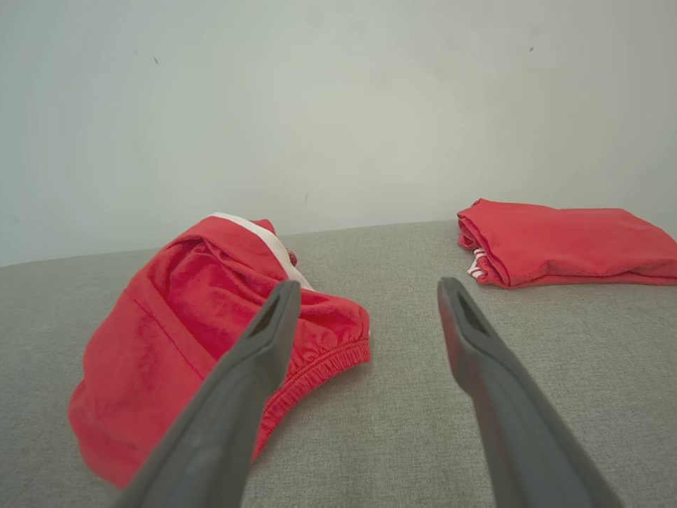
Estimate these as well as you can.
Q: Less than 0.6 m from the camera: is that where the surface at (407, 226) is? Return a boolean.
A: true
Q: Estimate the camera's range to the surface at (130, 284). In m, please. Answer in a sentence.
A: The photo places the surface at (130, 284) at a depth of 0.226 m.
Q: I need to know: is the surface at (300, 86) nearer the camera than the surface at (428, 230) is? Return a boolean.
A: false
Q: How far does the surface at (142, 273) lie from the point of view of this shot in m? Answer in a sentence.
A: From the lens, the surface at (142, 273) is about 0.227 m away.
